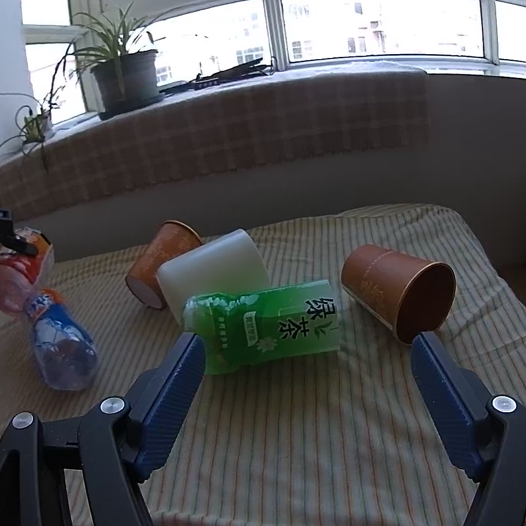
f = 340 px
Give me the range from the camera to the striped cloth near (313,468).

About 18.8 centimetres

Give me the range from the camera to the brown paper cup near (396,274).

About 25.2 centimetres

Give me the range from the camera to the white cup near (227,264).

About 29.9 centimetres

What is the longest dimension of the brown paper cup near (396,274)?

About 9.9 centimetres

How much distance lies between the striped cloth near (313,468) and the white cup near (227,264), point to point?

About 18.6 centimetres

